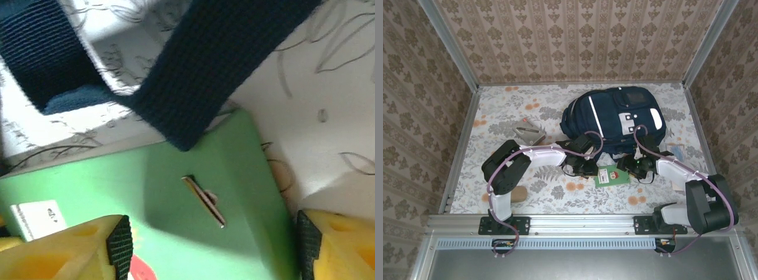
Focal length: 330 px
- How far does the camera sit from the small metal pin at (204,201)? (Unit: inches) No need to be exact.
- Its depth is about 3 inches.
